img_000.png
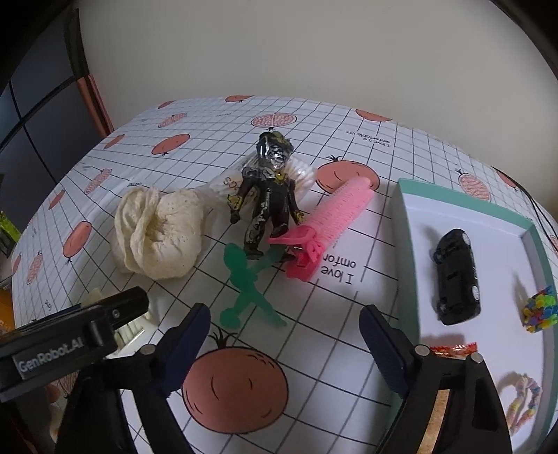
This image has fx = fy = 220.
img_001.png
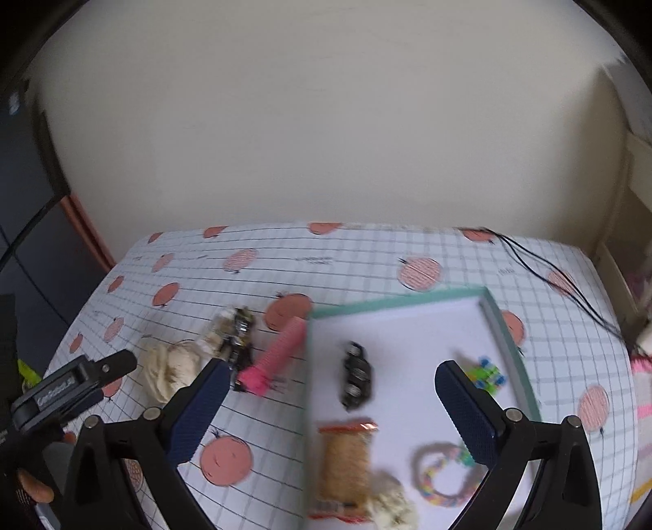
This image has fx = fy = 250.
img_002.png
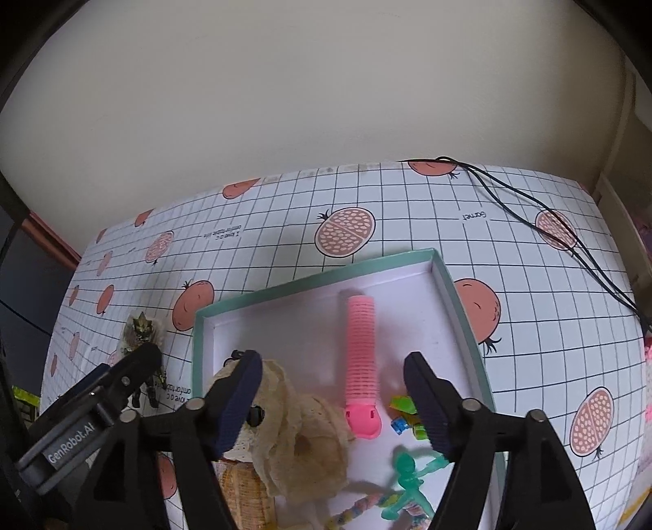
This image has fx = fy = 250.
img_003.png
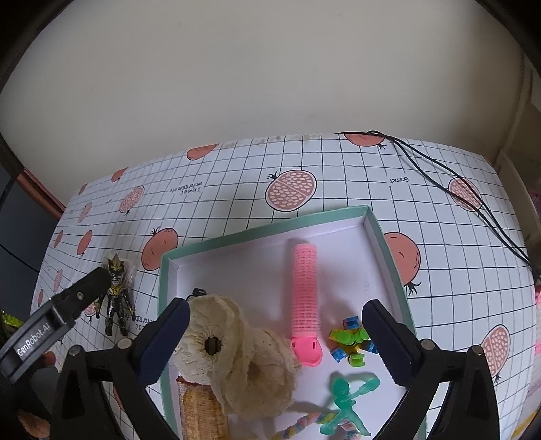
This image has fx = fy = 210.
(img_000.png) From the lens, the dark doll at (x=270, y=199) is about 0.139 metres away.
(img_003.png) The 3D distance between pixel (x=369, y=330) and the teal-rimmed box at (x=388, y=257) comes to 0.093 metres.
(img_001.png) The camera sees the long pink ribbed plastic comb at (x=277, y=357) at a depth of 0.275 metres.
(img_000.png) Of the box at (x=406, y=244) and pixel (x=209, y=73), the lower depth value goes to the box at (x=406, y=244).
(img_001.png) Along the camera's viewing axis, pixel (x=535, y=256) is 0.325 metres out.
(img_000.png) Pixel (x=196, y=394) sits 0.108 metres from the camera.
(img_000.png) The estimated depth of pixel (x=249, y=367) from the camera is 0.119 metres.
